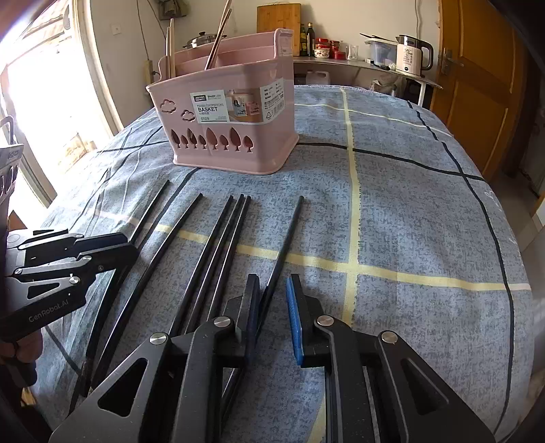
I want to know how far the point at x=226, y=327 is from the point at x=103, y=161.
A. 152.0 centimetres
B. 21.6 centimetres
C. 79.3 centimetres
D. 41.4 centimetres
D. 41.4 centimetres
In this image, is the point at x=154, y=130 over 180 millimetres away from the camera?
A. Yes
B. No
A. Yes
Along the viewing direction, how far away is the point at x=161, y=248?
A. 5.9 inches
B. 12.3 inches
A. 5.9 inches
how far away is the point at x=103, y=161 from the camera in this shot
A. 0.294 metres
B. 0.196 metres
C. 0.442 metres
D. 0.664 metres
A. 0.294 metres
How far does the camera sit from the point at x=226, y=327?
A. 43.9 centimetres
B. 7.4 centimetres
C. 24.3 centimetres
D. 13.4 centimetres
B. 7.4 centimetres
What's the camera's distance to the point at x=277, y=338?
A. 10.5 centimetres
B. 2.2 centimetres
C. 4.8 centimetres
A. 10.5 centimetres
